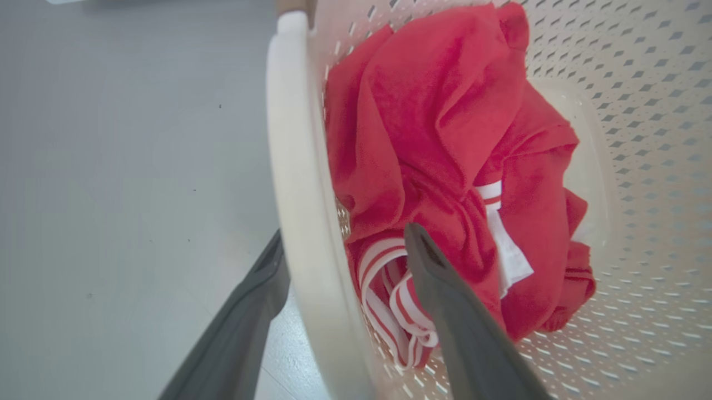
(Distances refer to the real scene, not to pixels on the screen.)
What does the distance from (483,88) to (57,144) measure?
31.6 centimetres

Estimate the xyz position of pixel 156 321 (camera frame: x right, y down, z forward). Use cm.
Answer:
(-16.0, 9.0, 21.6)

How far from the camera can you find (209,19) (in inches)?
9.10

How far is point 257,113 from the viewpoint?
0.23m

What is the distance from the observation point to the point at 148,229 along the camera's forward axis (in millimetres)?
219

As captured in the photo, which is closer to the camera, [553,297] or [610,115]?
[553,297]

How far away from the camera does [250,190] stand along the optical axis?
231 mm

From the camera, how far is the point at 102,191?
215 mm

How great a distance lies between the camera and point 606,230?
233 mm

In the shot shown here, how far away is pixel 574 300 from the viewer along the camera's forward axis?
17.1cm

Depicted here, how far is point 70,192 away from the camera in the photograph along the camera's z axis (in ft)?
0.69

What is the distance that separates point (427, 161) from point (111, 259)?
253mm

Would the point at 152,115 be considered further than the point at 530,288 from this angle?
Yes

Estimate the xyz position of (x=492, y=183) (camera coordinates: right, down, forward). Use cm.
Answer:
(7.2, -1.5, 14.2)

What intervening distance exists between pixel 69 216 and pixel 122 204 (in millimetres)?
43

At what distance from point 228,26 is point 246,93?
0.06m

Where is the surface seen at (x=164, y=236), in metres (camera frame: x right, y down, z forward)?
(-0.155, 0.021, 0.221)

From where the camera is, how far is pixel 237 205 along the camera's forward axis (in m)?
0.23

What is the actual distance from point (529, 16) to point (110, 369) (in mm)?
409

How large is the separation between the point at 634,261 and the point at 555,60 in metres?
0.18

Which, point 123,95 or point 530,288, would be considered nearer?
point 530,288
